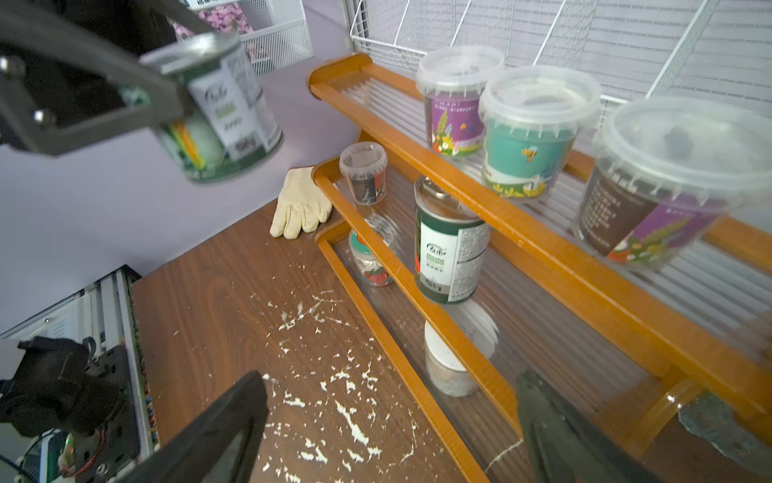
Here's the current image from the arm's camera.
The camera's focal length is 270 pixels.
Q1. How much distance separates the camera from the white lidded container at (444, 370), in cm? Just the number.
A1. 30.8

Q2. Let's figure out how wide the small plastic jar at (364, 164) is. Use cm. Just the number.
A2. 6.1

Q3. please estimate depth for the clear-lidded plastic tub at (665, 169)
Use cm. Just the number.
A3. 11.5

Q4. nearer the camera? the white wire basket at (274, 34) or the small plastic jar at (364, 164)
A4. small plastic jar

